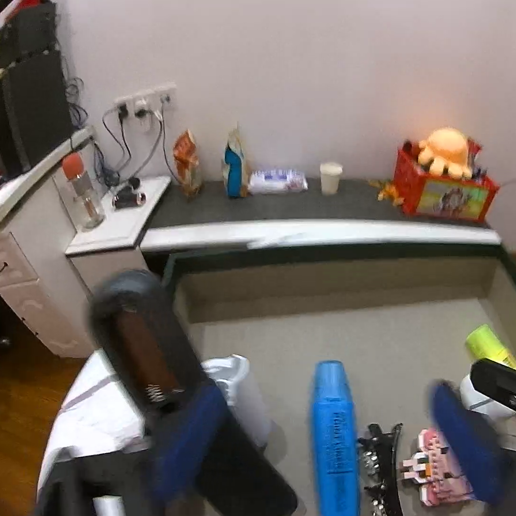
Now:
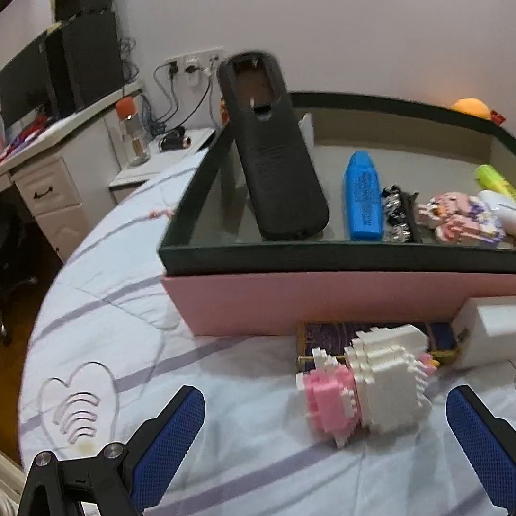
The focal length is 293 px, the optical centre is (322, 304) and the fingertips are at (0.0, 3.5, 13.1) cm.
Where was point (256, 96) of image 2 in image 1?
[161, 384]
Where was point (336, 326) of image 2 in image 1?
out of view
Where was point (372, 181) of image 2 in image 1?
[346, 428]
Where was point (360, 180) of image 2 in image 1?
[332, 430]
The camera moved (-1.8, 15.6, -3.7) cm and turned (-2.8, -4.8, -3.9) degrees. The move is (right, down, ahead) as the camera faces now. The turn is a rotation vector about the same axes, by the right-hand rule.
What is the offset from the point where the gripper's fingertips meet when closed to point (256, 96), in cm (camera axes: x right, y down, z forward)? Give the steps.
Same point in image 1: (161, 384)
Lens distortion: too large to triangulate
Depth ≈ 15.5 cm
Right of the camera ≈ -4.4 cm
Down from the camera ≈ -13.8 cm
Offset = (right, down, depth) − fingertips = (-4.4, -13.8, 15.5) − (0.0, 3.5, 13.1) = (-4.4, -17.3, 2.4) cm
Would the fingertips close on that exact spot? no
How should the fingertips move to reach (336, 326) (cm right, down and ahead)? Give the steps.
Same point in image 1: out of view, so can't triangulate
Depth ≈ 13.6 cm
Right of the camera = (x − centre x) × depth ÷ focal length = (336 − 322) × 13.6 ÷ 293 = 0.6 cm
Down from the camera = (y − centre y) × depth ÷ focal length = (326 − 304) × 13.6 ÷ 293 = 1.0 cm
Offset = (right, down, depth) − fingertips = (0.6, 1.0, 13.6) − (0.0, 3.5, 13.1) = (0.6, -2.5, 0.5) cm
Would the fingertips close on that exact spot? no
